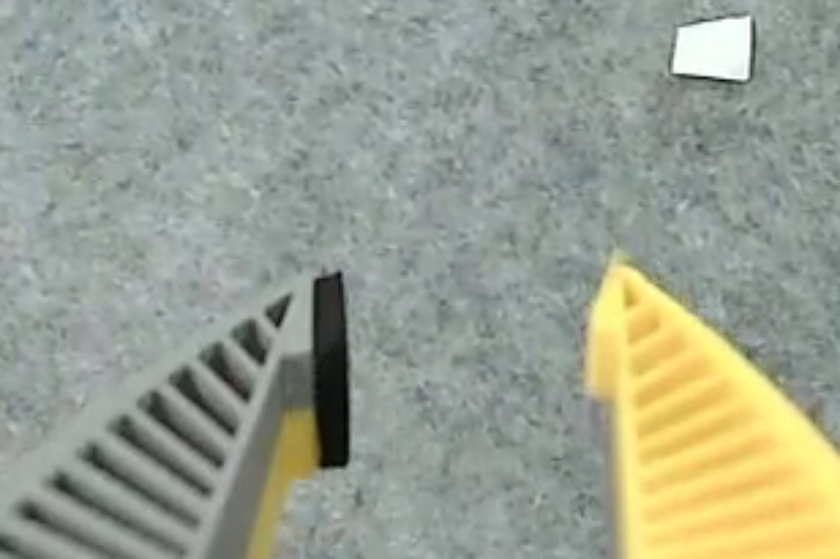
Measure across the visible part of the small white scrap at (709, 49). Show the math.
Real size ≈ 1.5 cm
Edges: (672, 49), (754, 49)
Size in the image = 754 − 672 = 82 px
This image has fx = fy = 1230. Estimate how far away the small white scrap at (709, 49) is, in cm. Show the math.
Distance = focal length × real size ÷ size in the image = 1230 × 1.5 ÷ 82 = 22.5 cm
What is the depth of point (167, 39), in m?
0.26
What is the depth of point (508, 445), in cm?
21.7
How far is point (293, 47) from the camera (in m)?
0.25
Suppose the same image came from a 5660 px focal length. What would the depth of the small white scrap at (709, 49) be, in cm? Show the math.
Distance = focal length × real size ÷ size in the image = 5660 × 1.5 ÷ 82 = 103.5 cm
